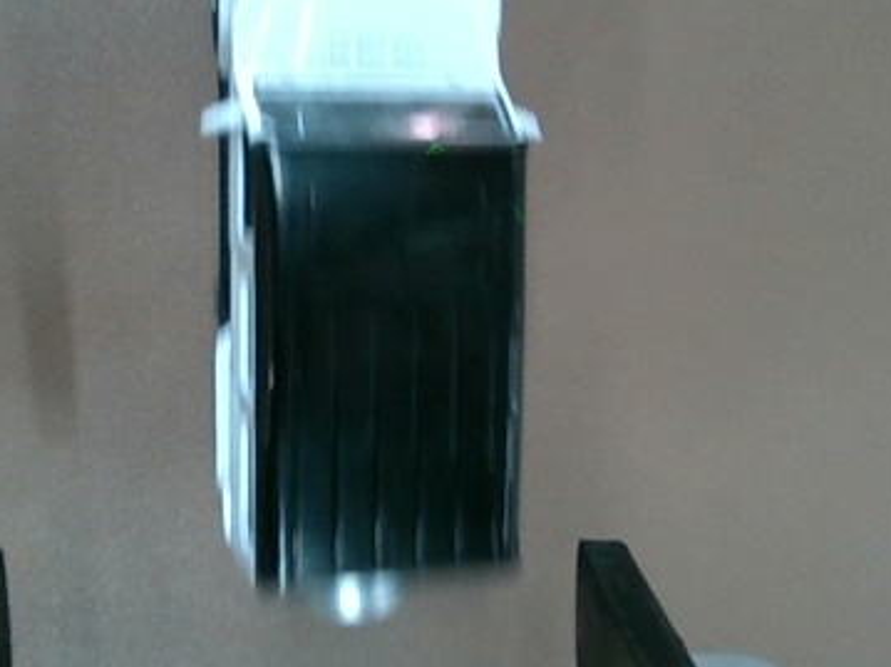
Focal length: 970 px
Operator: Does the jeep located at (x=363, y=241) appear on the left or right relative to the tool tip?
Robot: right
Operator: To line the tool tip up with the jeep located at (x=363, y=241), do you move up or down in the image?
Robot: up
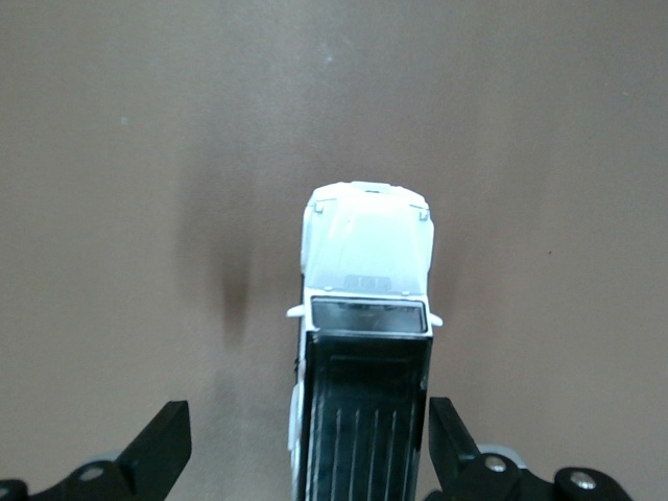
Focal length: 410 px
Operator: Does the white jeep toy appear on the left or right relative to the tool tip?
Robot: right
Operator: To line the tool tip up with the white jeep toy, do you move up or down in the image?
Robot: up
